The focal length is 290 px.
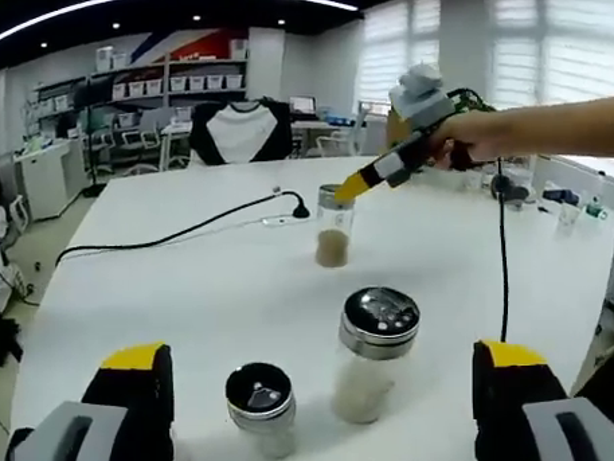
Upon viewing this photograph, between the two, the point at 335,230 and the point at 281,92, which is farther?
the point at 281,92

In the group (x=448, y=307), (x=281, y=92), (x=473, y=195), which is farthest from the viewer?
(x=281, y=92)

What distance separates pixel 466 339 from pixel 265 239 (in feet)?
1.244

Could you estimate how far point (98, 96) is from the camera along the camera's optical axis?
245.3cm

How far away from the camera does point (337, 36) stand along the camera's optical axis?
408.9 cm

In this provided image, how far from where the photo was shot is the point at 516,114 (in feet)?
0.721

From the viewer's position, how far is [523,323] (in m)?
0.303

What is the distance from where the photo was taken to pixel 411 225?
0.614 meters

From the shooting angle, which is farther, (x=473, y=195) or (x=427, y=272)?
(x=473, y=195)

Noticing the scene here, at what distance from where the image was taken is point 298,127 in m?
3.064

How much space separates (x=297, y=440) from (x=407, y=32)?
3.891 metres

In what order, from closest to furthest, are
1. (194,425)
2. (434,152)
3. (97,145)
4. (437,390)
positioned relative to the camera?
1. (194,425)
2. (437,390)
3. (434,152)
4. (97,145)

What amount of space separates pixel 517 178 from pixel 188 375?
1167 millimetres

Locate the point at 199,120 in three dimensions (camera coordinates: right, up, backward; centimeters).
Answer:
(-49.4, 49.3, -115.0)

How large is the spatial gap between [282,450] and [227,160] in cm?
115.3

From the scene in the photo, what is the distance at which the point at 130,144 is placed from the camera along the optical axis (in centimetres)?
340.8

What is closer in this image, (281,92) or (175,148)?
(175,148)

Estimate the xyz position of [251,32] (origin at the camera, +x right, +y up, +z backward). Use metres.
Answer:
(-1.053, 3.527, -4.121)

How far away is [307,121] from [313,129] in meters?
0.201

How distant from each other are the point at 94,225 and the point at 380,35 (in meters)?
4.094

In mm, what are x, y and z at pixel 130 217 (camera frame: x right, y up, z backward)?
(-426, 29, -587)

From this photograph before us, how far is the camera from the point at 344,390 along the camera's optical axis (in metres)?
0.195

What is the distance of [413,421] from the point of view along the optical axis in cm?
20.3
